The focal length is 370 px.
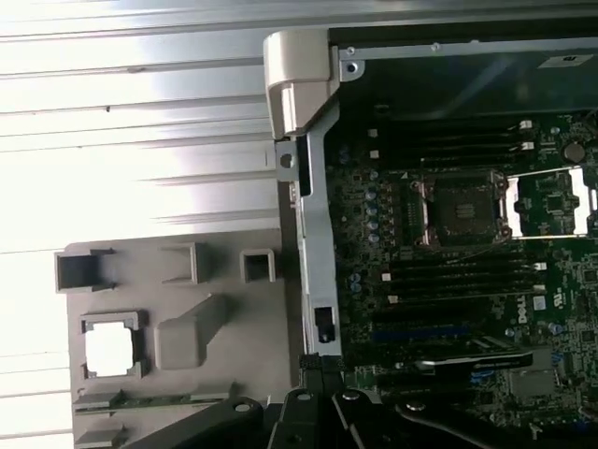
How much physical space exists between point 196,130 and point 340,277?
206 mm

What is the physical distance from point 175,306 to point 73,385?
12.6 cm

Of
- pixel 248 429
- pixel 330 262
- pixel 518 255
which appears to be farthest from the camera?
pixel 518 255

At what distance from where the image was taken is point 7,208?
0.368 m

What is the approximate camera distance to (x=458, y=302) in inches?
14.07

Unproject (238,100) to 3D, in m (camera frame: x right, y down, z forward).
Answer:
(-0.061, -0.131, 0.377)

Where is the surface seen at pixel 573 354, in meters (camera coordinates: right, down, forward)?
(0.270, 0.124, 0.360)

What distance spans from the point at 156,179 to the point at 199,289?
119 mm

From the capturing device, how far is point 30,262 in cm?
36.7

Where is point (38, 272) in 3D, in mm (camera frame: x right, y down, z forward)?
(-261, 44, 367)

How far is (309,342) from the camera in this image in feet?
0.685

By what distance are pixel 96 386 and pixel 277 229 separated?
0.763ft

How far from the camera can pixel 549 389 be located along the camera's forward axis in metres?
0.353

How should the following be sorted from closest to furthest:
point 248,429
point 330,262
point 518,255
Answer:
point 248,429 → point 330,262 → point 518,255

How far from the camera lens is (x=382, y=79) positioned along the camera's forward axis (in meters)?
0.254

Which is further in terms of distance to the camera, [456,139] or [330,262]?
[456,139]

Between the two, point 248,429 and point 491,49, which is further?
point 491,49

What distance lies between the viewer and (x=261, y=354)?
0.362 m

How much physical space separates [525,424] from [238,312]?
30.1 cm

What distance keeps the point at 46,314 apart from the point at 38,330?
17 millimetres

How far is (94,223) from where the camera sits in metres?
0.369

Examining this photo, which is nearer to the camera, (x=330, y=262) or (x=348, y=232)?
(x=330, y=262)

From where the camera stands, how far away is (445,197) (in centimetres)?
36.0
